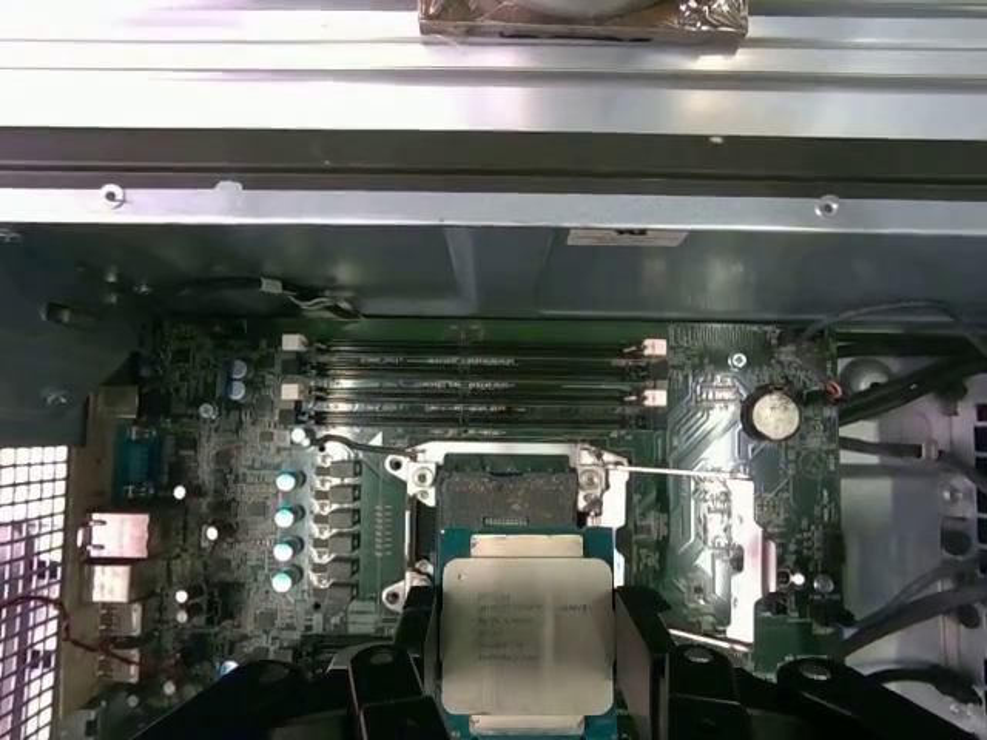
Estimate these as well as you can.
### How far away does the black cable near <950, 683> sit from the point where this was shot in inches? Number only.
10.3

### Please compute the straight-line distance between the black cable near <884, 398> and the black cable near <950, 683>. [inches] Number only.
4.9

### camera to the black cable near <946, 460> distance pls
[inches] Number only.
10.6

